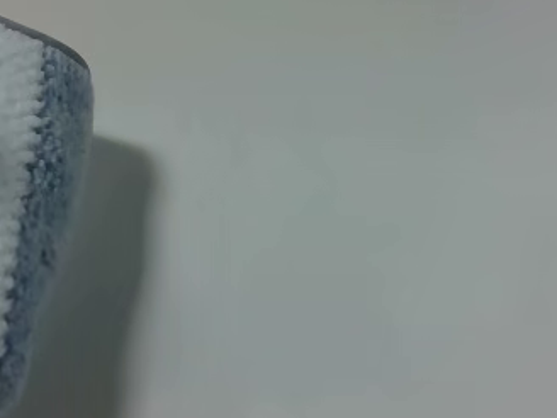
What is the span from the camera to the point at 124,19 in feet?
1.798

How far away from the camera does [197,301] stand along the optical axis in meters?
0.442

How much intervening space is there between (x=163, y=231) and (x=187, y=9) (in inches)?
5.99

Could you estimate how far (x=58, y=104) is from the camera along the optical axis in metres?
0.398

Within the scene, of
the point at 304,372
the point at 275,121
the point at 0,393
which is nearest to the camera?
the point at 0,393

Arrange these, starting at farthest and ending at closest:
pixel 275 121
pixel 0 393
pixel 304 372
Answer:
1. pixel 275 121
2. pixel 304 372
3. pixel 0 393

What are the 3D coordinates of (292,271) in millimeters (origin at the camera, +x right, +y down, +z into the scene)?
(6, 27, 457)

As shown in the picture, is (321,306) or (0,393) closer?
(0,393)

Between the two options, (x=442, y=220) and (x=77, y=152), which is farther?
(x=442, y=220)

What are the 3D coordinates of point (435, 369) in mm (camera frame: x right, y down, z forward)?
(65, 67, 433)

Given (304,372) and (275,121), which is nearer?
(304,372)

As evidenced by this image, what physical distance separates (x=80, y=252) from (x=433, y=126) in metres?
0.190

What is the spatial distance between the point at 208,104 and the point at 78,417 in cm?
17.9

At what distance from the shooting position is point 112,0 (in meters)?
0.555

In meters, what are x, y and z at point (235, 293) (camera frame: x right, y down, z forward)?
(-0.019, 0.036, 0.447)

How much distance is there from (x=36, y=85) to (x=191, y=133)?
118mm

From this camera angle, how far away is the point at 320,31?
55.8cm

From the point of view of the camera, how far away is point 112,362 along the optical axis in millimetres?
419

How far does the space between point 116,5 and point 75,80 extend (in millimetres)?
155

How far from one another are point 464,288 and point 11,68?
0.708 ft

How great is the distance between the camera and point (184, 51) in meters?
0.537

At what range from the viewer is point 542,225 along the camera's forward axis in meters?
0.489

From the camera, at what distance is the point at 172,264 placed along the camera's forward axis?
45.3 centimetres
